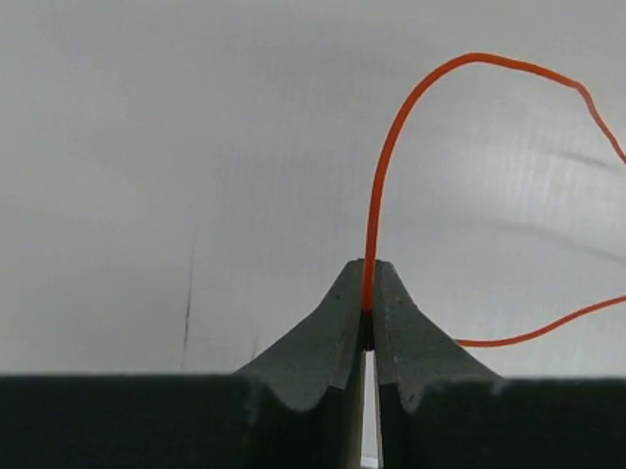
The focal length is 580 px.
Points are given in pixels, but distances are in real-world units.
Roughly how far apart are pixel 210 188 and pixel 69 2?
127mm

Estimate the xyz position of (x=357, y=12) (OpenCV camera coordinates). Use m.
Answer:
(0.023, -0.115, 0.292)

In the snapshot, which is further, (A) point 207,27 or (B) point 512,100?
(A) point 207,27

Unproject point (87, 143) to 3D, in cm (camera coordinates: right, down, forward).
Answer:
(-12.6, -5.2, 33.6)

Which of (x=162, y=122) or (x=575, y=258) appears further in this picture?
(x=162, y=122)

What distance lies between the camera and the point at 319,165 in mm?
311

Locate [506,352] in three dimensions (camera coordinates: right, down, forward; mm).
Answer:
(106, 64, 309)

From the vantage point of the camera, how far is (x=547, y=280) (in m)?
0.297

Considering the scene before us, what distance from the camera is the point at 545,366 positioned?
306 mm

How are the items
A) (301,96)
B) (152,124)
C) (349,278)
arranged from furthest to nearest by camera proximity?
(152,124), (301,96), (349,278)

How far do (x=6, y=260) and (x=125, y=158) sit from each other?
0.100 m

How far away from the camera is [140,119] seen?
1.073 feet

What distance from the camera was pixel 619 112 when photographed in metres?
0.274

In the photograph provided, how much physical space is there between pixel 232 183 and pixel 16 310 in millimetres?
158

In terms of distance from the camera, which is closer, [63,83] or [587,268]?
[587,268]

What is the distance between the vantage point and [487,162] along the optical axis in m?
0.292

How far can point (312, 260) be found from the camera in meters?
0.322

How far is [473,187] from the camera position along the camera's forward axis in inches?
11.66

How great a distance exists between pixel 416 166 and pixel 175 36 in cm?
14.8

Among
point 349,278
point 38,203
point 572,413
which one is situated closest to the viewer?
point 572,413

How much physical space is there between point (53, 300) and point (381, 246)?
198mm

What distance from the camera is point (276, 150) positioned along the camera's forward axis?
314 mm

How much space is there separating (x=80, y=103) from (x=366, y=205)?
170 mm
